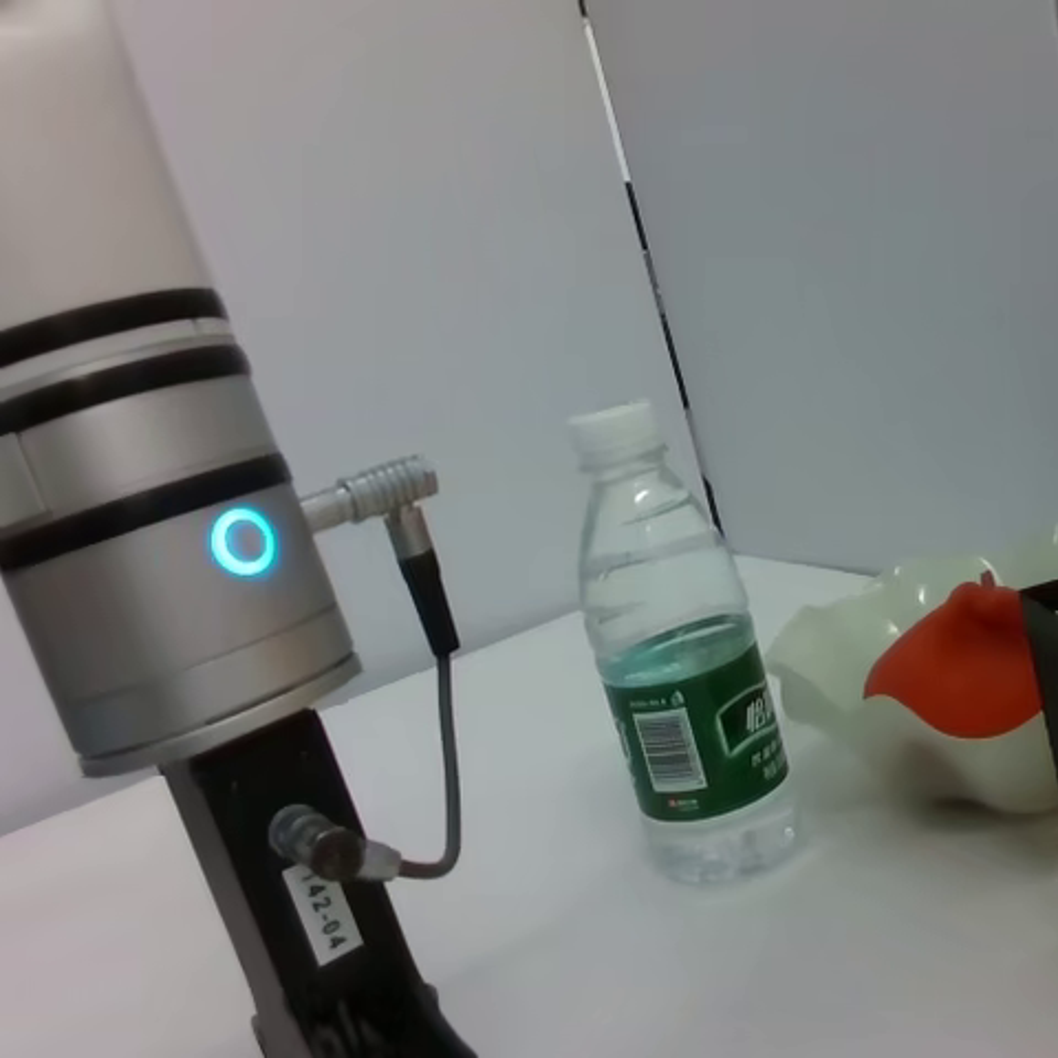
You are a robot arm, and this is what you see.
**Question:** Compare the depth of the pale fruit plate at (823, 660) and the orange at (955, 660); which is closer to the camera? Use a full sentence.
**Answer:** Of the pale fruit plate at (823, 660) and the orange at (955, 660), nearest the camera position is the orange.

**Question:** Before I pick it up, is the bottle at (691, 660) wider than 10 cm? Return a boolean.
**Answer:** false

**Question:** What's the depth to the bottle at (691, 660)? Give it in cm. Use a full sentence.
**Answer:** The bottle at (691, 660) is at a depth of 47.3 cm.

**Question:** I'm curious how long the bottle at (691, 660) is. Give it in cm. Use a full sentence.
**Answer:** At full length, the bottle at (691, 660) measures close to 17.7 cm.

